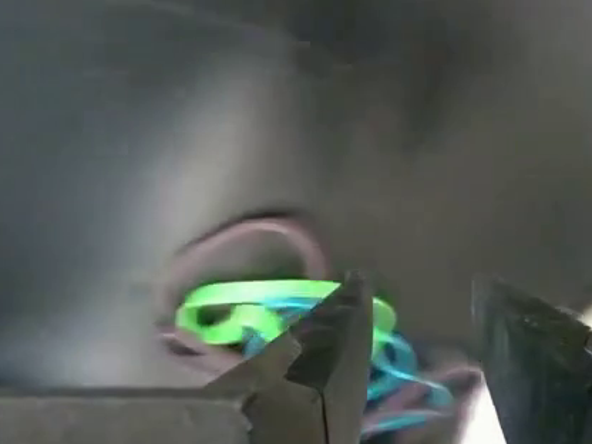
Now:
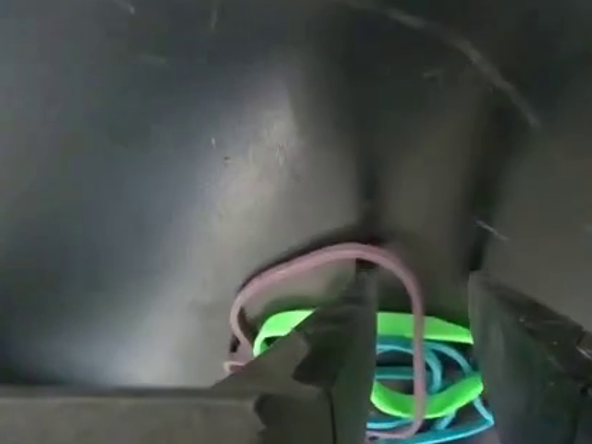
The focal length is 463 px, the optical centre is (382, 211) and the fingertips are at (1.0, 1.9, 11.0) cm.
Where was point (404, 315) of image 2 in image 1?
[312, 281]
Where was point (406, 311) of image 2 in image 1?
[311, 277]
